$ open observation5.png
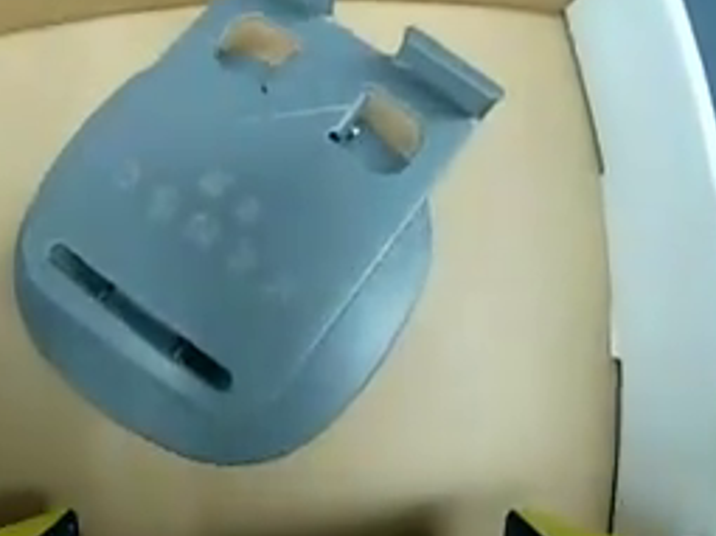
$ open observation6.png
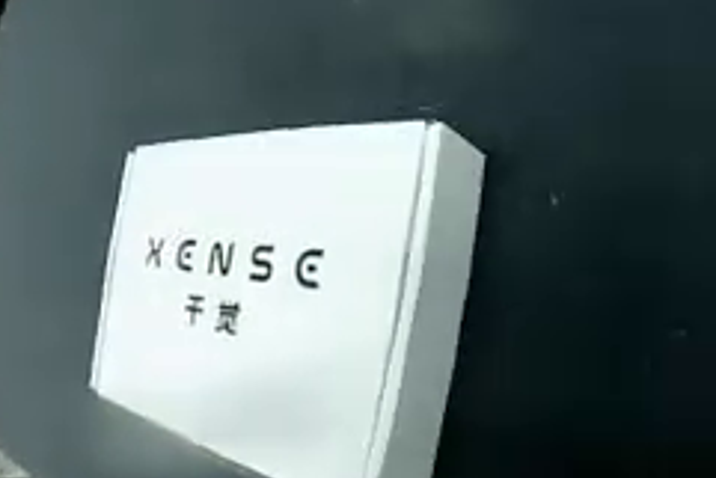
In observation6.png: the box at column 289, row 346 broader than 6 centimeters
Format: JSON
{"value": true}
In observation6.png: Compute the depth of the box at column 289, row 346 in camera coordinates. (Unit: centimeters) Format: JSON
{"value_cm": 23.5}
